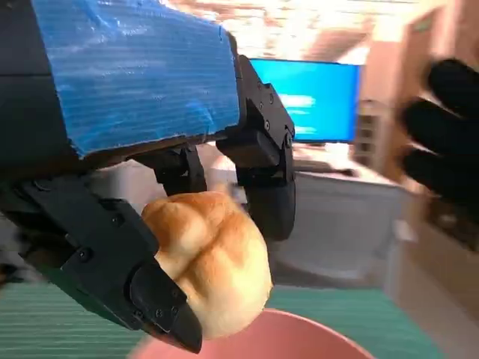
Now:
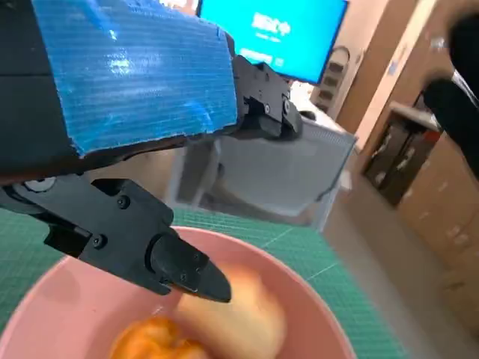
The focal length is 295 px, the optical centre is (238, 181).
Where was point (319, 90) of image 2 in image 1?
[355, 144]
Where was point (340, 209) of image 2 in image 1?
[409, 263]
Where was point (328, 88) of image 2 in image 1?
[364, 140]
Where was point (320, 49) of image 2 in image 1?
[343, 110]
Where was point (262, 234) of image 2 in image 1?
[319, 302]
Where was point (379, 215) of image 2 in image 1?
[457, 262]
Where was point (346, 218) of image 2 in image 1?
[418, 271]
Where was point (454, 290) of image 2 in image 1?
out of view
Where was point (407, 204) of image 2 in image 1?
out of view
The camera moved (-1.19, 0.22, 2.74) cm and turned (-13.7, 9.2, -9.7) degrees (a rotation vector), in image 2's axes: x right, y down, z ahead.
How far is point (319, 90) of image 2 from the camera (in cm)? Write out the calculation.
Match in image 1: (355, 144)
Lens distortion: small
Without the rotation = (355, 144) rotated by (13.7, -9.2, 9.7) degrees = (318, 90)
Parallax in x = 318 - 319 = -1 px, too small to triangulate
Estimated depth ~ 399.9 cm
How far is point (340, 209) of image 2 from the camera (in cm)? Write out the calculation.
Match in image 1: (409, 263)
Lens distortion: small
Without the rotation = (409, 263) rotated by (13.7, -9.2, 9.7) degrees = (336, 208)
Parallax in x = 336 - 340 = -4 px, too small to triangulate
Estimated depth ~ 220.5 cm
